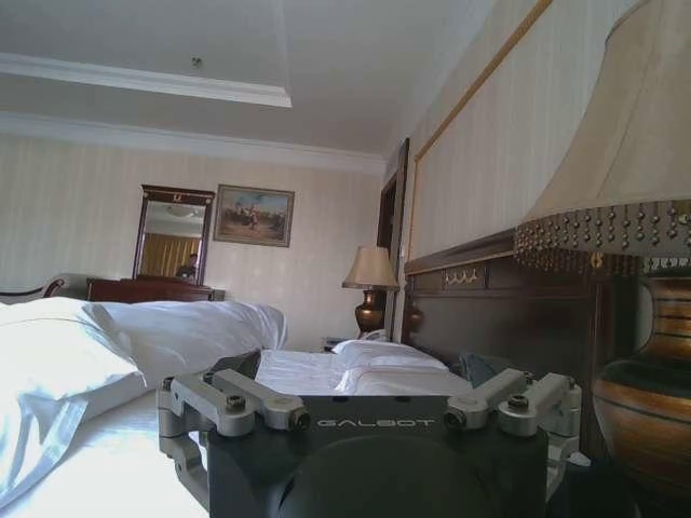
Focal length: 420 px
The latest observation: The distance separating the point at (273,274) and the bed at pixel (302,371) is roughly 247 cm.
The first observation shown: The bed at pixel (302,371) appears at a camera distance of 184 cm.
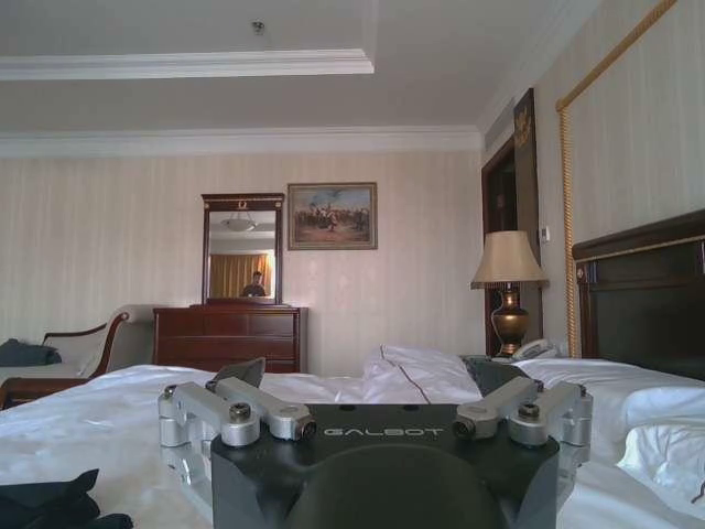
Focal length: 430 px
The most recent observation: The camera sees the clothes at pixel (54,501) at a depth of 57 cm.
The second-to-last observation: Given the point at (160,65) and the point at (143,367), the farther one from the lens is the point at (160,65).
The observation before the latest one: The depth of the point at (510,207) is 144 cm.
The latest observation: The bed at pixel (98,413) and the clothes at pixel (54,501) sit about 59 cm from each other.
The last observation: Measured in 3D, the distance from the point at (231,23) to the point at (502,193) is 232 cm.
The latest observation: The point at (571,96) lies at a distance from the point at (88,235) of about 378 cm.
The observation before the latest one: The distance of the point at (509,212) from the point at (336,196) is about 299 cm.
